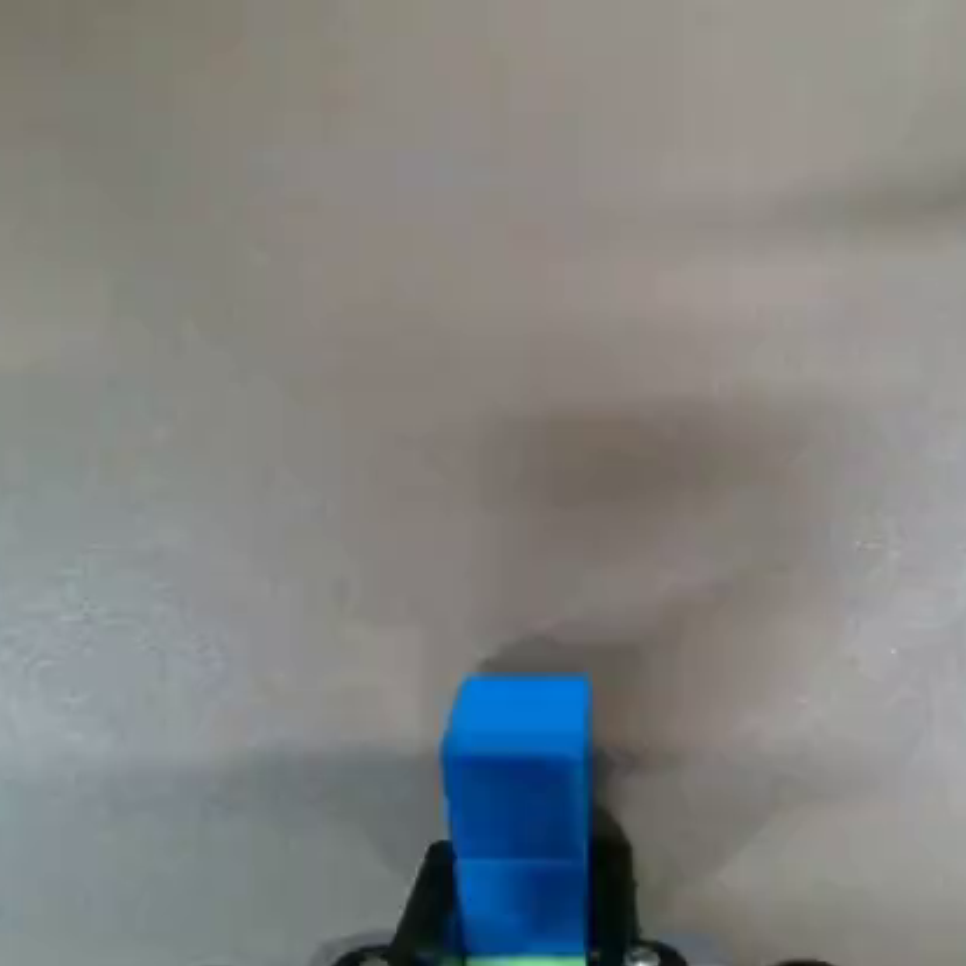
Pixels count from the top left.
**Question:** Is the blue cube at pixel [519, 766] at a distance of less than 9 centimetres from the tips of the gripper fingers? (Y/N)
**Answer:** Y

